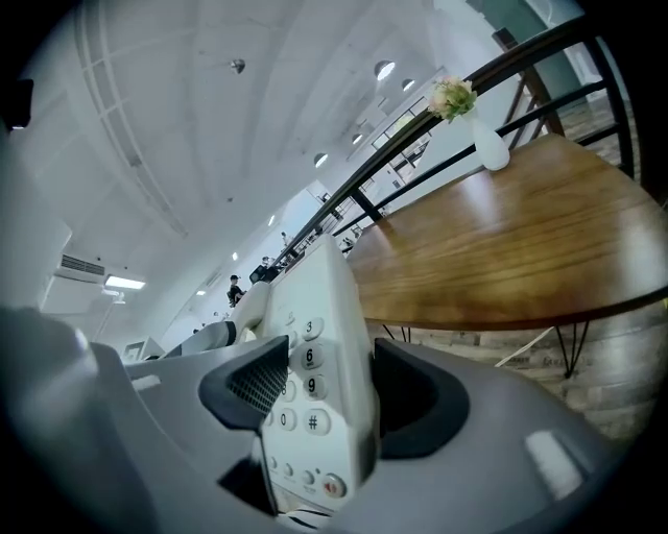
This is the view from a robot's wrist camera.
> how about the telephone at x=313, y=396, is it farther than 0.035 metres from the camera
yes
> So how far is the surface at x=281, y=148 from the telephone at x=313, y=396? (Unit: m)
about 6.05 metres
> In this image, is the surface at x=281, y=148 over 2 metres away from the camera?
yes
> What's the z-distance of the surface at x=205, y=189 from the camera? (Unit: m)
about 3.57 metres
